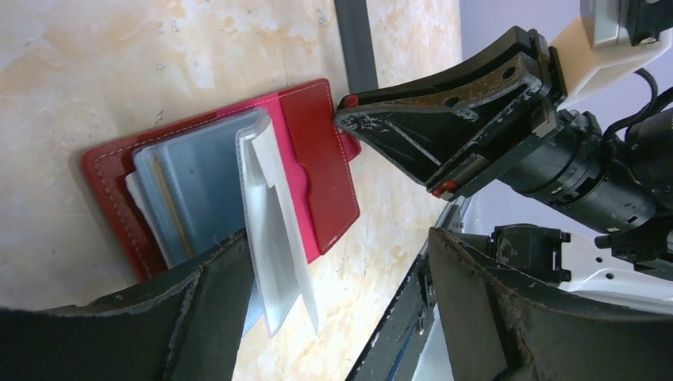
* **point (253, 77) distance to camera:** 176 mm
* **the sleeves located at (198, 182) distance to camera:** 130 mm
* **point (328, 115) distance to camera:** 228 mm
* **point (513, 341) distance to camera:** 75 mm
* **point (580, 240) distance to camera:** 399 mm
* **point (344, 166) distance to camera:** 247 mm
